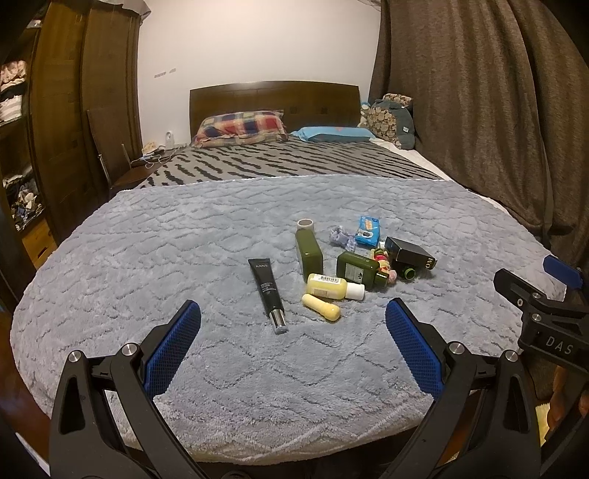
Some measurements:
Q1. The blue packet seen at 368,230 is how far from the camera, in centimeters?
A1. Looks like 43.5 centimeters.

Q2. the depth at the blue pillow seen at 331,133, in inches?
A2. About 58.1 inches from the camera.

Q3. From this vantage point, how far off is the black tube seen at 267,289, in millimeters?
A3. Roughly 310 millimeters.

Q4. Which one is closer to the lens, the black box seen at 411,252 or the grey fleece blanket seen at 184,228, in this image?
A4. The black box is closest.

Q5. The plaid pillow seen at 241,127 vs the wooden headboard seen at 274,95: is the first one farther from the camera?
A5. no

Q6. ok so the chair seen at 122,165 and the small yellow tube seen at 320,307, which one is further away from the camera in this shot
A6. The chair lies farther out.

